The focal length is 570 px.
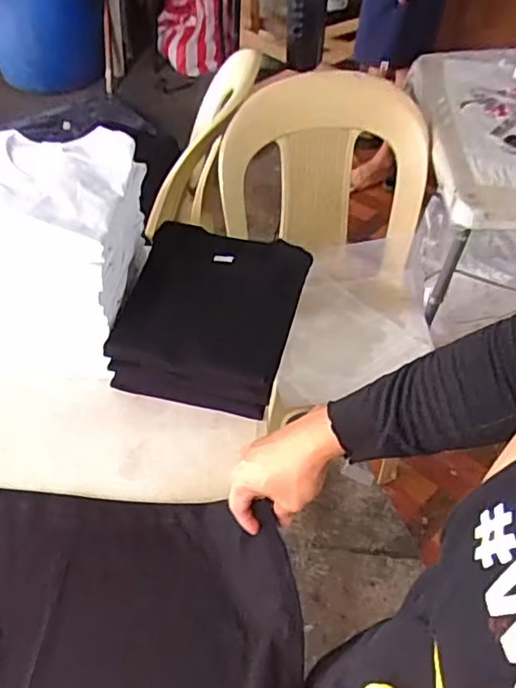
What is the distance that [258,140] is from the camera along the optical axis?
1372 millimetres

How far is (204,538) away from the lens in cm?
64.1

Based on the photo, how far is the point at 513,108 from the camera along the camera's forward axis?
1.381 meters

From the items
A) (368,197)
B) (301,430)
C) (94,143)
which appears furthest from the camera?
(368,197)

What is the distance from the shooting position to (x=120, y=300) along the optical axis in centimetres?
84.1

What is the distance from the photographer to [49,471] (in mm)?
700

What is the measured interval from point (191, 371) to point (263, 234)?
197.5 cm

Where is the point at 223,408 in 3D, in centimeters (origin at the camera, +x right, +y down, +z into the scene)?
(-5.1, 9.3, 78.1)

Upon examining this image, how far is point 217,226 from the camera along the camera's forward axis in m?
1.796

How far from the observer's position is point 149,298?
79.7 centimetres

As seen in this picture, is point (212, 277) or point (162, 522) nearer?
point (162, 522)

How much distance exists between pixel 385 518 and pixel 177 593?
1.054 meters

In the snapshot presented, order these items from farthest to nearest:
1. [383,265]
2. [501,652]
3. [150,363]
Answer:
[383,265] > [150,363] > [501,652]

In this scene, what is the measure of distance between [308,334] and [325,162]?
39.8 centimetres

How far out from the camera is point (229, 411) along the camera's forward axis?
2.560 ft

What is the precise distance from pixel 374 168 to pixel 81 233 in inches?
80.37

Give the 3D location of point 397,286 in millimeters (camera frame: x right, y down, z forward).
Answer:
(315, -118, 1448)

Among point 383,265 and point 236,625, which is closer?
point 236,625

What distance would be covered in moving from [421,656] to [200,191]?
1.468 m

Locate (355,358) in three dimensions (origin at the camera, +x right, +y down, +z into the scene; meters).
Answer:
(0.206, 0.045, 1.318)

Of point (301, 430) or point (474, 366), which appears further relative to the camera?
point (301, 430)

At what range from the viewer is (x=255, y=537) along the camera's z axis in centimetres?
58.9

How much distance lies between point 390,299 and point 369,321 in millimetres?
88
